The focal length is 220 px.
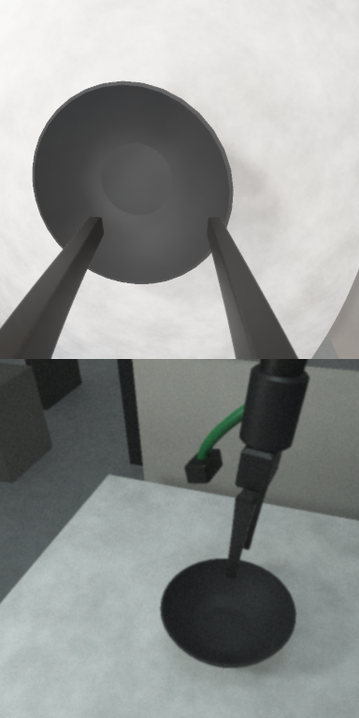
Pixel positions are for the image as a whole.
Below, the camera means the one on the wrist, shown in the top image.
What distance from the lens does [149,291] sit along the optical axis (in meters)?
0.262

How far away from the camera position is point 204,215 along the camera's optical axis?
0.195 metres

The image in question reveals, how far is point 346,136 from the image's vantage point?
192mm

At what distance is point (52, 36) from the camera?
187 millimetres

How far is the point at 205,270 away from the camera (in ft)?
0.807

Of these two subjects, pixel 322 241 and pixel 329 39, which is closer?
pixel 329 39

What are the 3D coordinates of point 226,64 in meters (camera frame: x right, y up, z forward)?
(0.047, 0.112, 0.187)

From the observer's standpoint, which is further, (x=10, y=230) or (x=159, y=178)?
(x=10, y=230)

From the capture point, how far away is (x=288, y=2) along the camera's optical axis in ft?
0.524

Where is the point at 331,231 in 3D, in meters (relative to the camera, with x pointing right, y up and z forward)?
(0.192, -0.065, 0.221)

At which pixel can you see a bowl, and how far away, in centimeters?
(133, 179), 21.9 centimeters

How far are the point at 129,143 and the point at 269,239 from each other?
0.616 feet

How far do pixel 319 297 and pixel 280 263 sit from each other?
0.385 ft

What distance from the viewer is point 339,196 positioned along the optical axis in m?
0.210

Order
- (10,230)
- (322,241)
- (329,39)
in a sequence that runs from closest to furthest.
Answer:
(329,39), (322,241), (10,230)

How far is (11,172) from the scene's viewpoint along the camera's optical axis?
235 millimetres

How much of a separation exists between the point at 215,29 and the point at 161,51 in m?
0.060

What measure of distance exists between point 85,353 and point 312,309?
1.514ft
